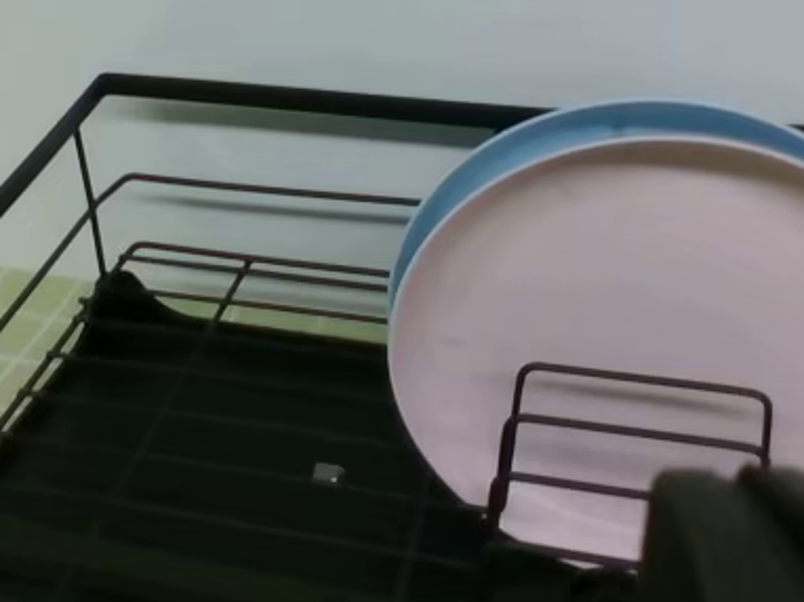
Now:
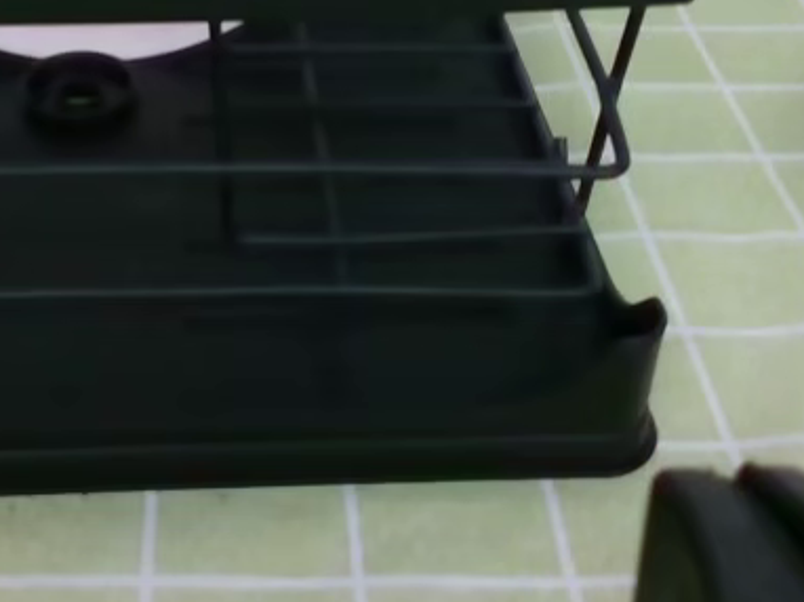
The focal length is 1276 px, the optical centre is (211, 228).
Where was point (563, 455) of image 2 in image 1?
out of view
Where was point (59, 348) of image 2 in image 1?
out of view
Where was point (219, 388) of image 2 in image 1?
out of view
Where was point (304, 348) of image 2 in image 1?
out of view
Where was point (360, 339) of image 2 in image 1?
out of view
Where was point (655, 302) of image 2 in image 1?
out of view
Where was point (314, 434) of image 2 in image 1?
out of view
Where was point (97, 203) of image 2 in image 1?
out of view
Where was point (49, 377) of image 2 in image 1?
out of view
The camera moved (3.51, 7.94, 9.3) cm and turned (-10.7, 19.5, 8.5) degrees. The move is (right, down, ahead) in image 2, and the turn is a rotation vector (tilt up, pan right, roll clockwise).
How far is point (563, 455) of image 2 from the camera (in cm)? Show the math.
Match in image 1: out of view, so can't triangulate
Depth by eye ≈ 31.9 cm
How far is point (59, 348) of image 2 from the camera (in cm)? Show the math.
Match in image 1: out of view, so can't triangulate
Depth by eye ≈ 34.6 cm
